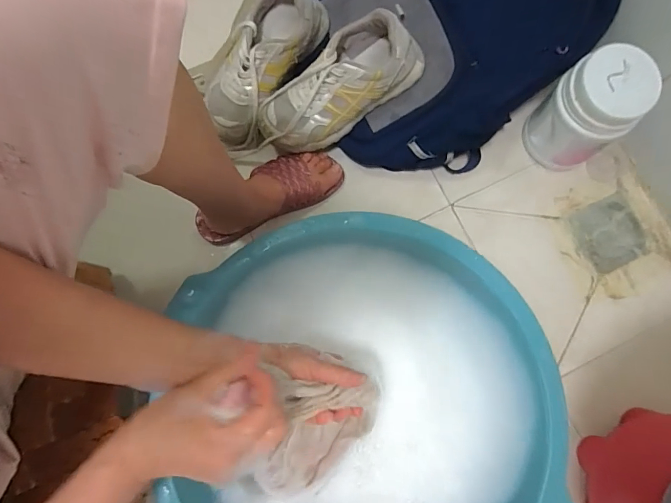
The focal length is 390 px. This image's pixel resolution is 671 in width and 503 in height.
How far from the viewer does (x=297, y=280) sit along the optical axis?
16.77 inches

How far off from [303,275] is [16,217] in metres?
0.24

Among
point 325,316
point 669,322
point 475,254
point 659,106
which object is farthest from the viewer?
point 669,322

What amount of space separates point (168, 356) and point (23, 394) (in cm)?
22.7

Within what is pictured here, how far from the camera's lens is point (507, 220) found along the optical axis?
1.985 feet

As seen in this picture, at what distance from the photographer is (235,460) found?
0.27 metres

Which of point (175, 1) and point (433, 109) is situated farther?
point (433, 109)

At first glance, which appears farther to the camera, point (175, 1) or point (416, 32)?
point (416, 32)

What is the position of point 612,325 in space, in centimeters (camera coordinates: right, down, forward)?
(41.3, 11.0, 56.9)

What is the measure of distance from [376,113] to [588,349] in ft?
1.54

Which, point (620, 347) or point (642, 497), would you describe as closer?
point (642, 497)

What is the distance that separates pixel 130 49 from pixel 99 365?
0.22 meters

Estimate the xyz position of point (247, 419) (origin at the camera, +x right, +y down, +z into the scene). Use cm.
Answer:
(-6.1, 11.8, 27.8)

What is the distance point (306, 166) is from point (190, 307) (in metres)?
0.29

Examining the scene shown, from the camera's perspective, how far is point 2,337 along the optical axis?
26.7cm

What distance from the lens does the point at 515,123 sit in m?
0.63

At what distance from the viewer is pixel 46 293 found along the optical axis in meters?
0.28

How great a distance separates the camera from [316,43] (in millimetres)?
615

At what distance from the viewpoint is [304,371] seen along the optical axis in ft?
1.15

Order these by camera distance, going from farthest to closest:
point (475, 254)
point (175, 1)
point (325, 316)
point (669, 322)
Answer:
1. point (669, 322)
2. point (325, 316)
3. point (475, 254)
4. point (175, 1)

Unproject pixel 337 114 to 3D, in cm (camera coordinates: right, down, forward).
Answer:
(0.3, -19.3, 55.2)

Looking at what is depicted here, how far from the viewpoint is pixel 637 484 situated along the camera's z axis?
40.8cm

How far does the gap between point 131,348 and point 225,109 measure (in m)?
0.40
